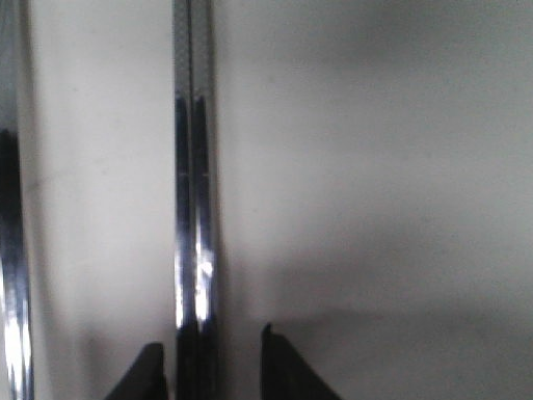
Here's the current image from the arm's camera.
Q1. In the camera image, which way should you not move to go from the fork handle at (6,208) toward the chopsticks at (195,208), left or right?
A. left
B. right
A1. A. left

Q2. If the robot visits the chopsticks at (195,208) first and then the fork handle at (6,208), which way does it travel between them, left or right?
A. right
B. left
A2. B. left

